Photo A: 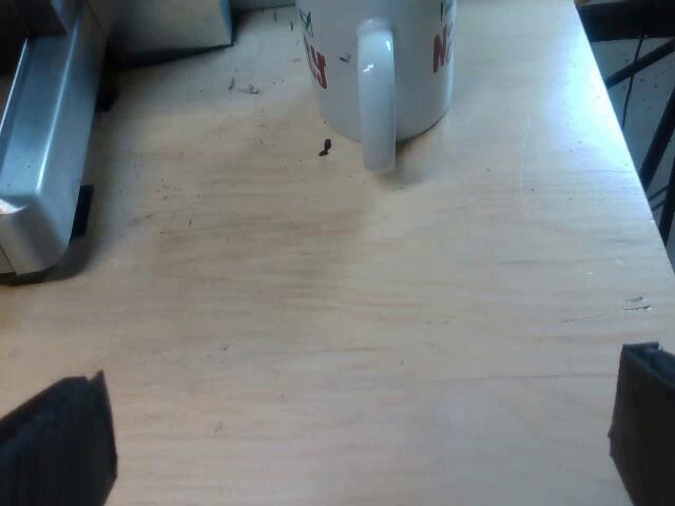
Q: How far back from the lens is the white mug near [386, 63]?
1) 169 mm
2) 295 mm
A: 2) 295 mm
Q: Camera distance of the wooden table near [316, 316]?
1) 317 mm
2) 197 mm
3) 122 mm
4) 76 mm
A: 1) 317 mm
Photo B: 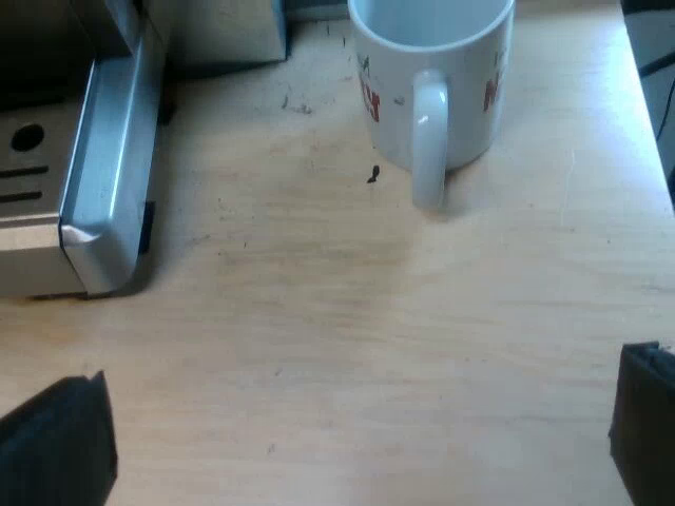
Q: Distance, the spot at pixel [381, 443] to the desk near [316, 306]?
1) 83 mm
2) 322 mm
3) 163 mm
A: 1) 83 mm
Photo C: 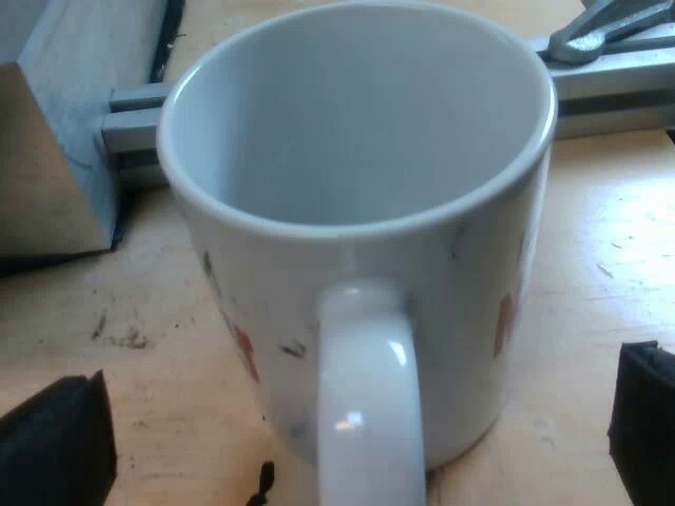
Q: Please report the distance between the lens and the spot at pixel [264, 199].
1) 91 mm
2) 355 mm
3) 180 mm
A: 3) 180 mm
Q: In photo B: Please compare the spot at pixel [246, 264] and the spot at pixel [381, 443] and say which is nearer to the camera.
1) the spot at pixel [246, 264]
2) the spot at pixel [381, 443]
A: 2) the spot at pixel [381, 443]
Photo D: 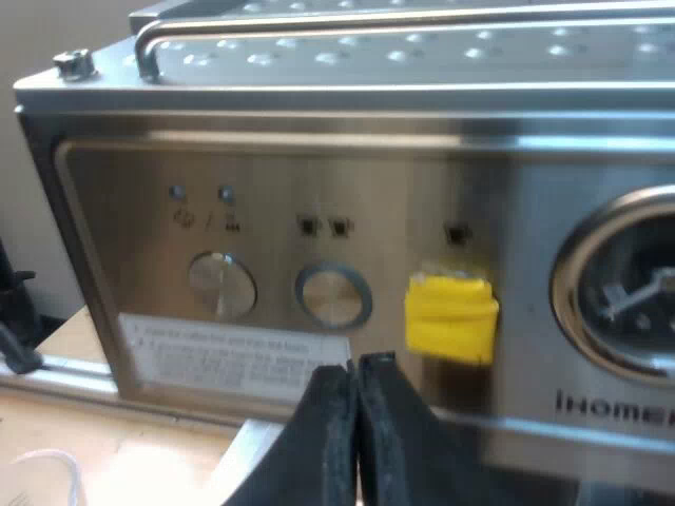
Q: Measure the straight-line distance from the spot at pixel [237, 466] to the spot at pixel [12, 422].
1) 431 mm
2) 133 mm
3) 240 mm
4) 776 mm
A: 3) 240 mm
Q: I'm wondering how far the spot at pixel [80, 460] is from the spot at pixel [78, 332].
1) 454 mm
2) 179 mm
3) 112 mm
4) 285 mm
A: 2) 179 mm
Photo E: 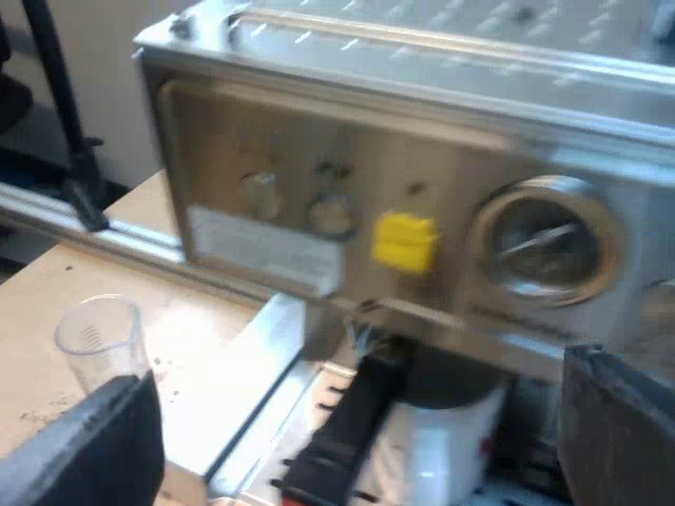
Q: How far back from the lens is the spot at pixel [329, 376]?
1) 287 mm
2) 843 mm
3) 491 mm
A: 3) 491 mm
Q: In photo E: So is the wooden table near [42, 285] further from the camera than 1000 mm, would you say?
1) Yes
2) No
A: 2) No
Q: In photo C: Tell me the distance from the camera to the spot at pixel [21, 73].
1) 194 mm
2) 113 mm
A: 1) 194 mm
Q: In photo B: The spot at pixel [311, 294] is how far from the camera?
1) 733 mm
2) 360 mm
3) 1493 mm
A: 2) 360 mm
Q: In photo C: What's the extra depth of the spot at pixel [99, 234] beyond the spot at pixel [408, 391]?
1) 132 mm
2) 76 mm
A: 1) 132 mm
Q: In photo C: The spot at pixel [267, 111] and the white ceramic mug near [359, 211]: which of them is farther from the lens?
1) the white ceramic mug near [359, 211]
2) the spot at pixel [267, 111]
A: 1) the white ceramic mug near [359, 211]
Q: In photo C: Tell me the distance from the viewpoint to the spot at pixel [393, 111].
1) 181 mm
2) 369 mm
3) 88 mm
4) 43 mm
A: 1) 181 mm
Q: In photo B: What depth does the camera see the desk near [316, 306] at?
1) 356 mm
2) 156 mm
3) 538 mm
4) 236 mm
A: 1) 356 mm
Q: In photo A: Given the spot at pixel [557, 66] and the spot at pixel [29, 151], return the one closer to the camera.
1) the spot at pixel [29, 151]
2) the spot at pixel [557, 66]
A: 1) the spot at pixel [29, 151]
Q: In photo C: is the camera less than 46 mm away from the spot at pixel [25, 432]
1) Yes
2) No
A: 2) No
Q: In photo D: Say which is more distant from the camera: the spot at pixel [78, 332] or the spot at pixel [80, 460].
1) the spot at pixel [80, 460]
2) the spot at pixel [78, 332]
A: 2) the spot at pixel [78, 332]
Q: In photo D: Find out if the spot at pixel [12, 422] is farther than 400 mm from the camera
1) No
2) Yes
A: 2) Yes
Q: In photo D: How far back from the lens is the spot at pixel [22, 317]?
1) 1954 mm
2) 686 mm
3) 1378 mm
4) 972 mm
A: 2) 686 mm
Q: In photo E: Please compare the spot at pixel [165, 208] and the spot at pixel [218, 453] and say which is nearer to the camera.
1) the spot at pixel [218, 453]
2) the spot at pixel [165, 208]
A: 1) the spot at pixel [218, 453]
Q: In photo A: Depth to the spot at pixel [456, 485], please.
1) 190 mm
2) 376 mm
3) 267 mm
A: 3) 267 mm
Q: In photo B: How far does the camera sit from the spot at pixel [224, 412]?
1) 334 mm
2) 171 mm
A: 1) 334 mm
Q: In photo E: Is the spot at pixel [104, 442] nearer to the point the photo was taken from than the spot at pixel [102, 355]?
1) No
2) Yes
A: 2) Yes
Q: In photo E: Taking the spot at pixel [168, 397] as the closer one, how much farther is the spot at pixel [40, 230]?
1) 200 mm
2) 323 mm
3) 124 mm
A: 1) 200 mm
